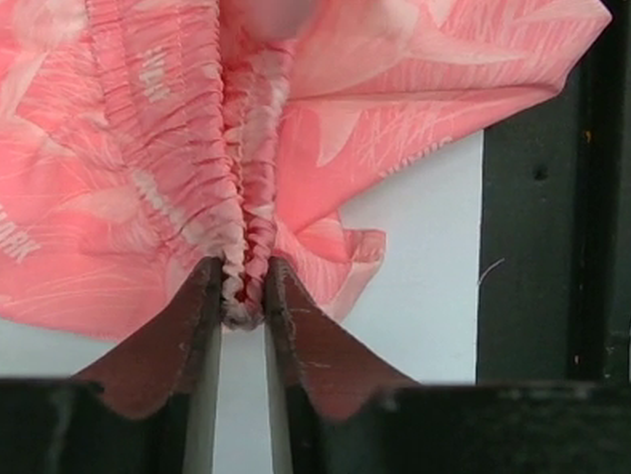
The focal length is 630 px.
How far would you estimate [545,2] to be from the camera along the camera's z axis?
0.179m

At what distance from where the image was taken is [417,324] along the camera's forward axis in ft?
0.743

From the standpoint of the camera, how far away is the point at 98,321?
0.183 meters

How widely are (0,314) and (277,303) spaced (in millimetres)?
113

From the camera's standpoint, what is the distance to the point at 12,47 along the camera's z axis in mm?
174

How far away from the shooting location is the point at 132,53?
0.172 metres

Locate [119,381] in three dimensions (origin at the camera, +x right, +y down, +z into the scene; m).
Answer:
(-0.024, 0.018, 0.076)

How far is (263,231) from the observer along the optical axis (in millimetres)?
153

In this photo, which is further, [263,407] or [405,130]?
[263,407]

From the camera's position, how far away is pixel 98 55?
0.175 m

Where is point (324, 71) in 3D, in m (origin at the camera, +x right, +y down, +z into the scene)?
(0.002, -0.048, 0.179)

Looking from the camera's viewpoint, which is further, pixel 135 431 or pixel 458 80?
pixel 458 80

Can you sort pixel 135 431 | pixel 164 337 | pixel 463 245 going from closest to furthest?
1. pixel 135 431
2. pixel 164 337
3. pixel 463 245

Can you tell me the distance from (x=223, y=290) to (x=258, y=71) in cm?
6.6

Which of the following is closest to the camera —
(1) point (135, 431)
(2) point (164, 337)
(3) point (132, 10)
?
(1) point (135, 431)

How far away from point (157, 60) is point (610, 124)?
0.148 metres

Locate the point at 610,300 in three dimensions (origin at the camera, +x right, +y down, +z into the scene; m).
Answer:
(0.098, 0.020, 0.218)

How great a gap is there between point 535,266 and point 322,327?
0.478ft

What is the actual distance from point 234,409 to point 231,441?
0.043 feet

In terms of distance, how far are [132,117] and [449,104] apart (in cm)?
9.3

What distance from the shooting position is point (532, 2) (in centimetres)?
17.9

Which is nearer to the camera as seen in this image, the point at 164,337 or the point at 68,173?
the point at 164,337

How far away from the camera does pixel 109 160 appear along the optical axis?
0.179 metres
